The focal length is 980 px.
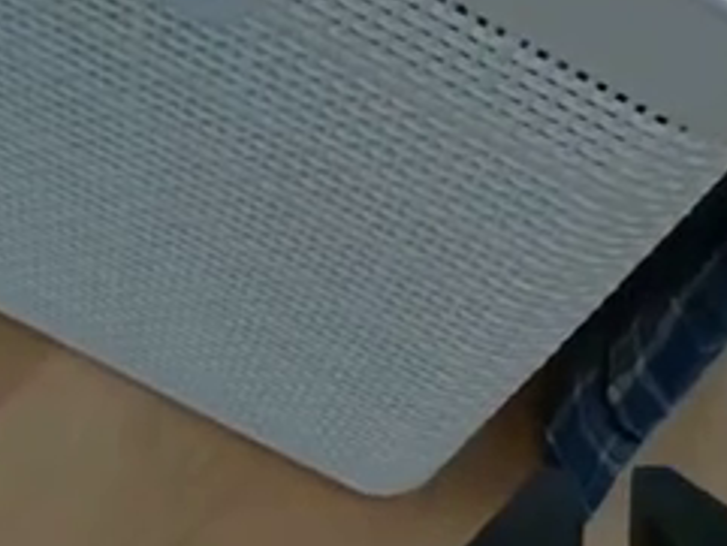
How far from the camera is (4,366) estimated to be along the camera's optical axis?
0.33 metres

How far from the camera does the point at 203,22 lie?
0.649ft

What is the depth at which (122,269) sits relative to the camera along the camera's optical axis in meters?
0.28

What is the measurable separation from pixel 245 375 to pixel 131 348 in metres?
0.04

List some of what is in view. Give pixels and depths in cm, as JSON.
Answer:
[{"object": "bin", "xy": [363, 242], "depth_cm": 23.0}]

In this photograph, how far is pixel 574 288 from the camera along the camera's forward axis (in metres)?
0.22

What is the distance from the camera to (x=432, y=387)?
10.55 inches

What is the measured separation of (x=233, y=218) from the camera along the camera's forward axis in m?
0.24

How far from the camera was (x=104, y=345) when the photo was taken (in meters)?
0.32

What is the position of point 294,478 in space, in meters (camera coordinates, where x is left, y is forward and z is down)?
(0.022, 0.326, 0.068)

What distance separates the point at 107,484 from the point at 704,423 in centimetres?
23.3

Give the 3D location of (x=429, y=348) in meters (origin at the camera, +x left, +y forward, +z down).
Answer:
(-0.018, 0.255, 0.020)

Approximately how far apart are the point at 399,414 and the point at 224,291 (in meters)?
0.06

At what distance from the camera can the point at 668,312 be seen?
272 millimetres

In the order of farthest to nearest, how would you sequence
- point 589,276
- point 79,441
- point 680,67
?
point 79,441 > point 589,276 > point 680,67

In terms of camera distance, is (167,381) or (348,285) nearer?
(348,285)

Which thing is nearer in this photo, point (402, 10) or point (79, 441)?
point (402, 10)
